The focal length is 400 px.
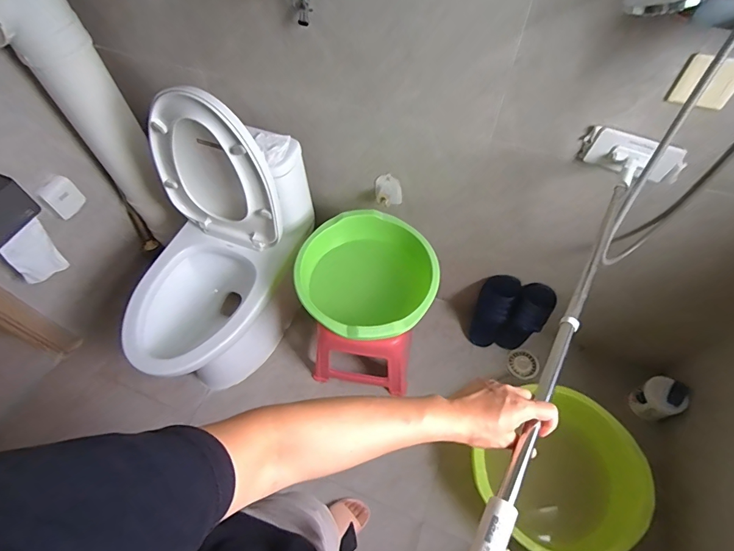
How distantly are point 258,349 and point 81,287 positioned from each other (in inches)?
25.27

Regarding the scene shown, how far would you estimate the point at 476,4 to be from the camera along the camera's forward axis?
747 mm

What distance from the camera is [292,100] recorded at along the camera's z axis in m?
1.08

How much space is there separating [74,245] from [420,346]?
1.24m

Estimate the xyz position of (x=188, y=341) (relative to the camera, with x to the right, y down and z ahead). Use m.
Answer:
(-0.528, 0.196, 1.194)

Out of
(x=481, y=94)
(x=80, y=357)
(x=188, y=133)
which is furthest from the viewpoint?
(x=80, y=357)

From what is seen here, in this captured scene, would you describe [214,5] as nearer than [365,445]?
No

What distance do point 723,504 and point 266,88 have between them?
1601 millimetres

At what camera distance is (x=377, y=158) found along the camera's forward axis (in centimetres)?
110.8

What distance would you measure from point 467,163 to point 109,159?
1.12 m

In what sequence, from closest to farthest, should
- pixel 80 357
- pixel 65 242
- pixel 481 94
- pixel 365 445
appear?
pixel 365 445 → pixel 481 94 → pixel 65 242 → pixel 80 357

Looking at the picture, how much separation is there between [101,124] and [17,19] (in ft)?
1.16

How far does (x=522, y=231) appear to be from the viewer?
1.15 metres

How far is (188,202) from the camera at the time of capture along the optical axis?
1191 millimetres

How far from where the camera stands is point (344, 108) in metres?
1.02

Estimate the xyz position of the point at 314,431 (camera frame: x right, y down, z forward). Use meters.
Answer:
(-0.046, 0.137, 0.354)

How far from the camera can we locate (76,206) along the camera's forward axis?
1.27 meters

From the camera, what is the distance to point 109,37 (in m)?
1.11

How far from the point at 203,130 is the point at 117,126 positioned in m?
0.46

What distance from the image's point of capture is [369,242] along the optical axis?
1193 millimetres

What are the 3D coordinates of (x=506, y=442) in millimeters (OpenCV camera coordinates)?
(153, 183, 443)

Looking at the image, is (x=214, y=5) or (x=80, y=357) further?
(x=80, y=357)

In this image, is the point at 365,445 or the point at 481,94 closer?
the point at 365,445
